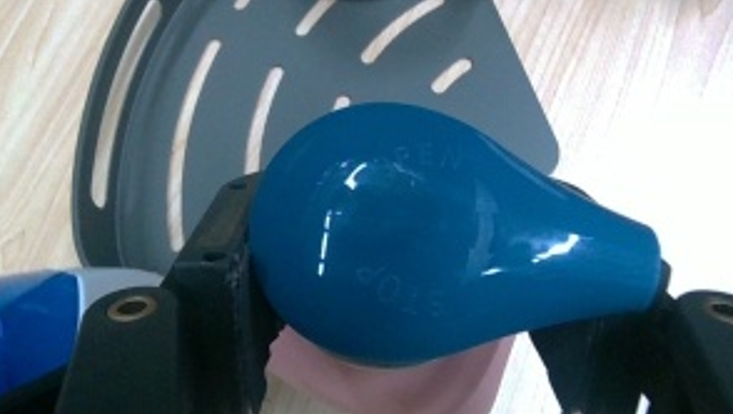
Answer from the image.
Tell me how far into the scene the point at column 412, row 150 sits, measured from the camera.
In camera coordinates, the point at column 412, row 150 has a depth of 7.9 cm.
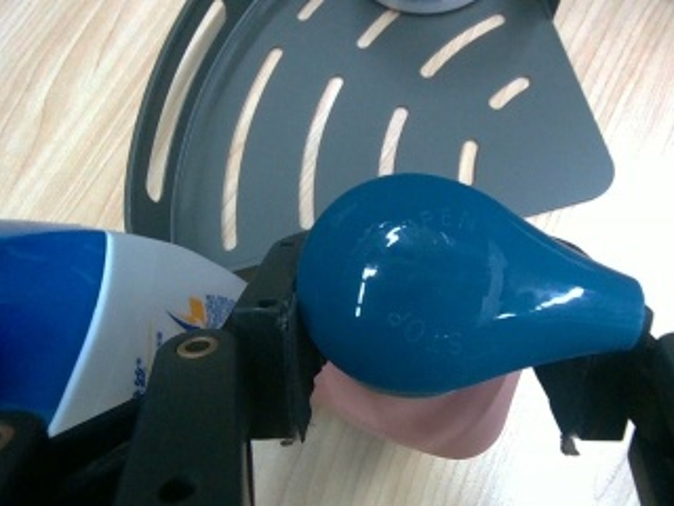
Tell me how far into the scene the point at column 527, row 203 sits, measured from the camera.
In camera coordinates, the point at column 527, row 203 has a depth of 21.2 cm.
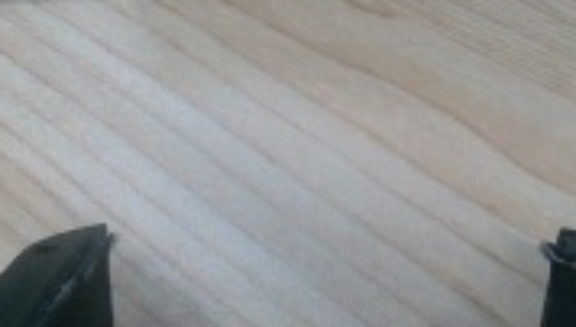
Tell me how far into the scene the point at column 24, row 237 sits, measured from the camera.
In camera coordinates, the point at column 24, row 237 has a depth of 11.5 cm.
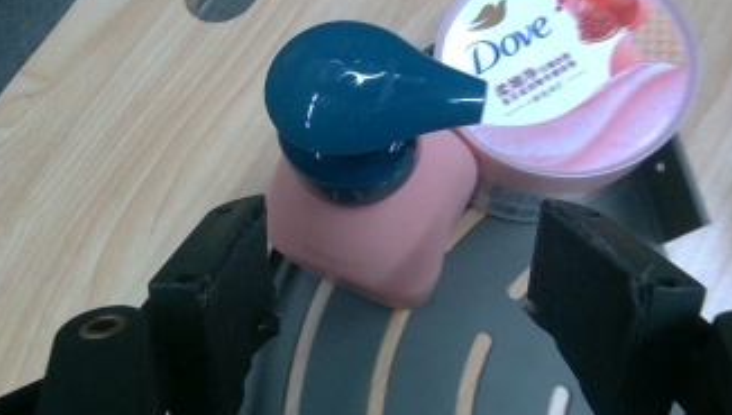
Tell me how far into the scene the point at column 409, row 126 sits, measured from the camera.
In camera coordinates, the point at column 409, row 126 has a depth of 10.7 cm.
